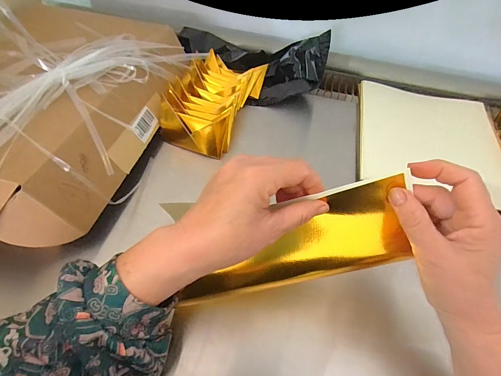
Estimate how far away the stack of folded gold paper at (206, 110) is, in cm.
49.5
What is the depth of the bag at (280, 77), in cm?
54.0
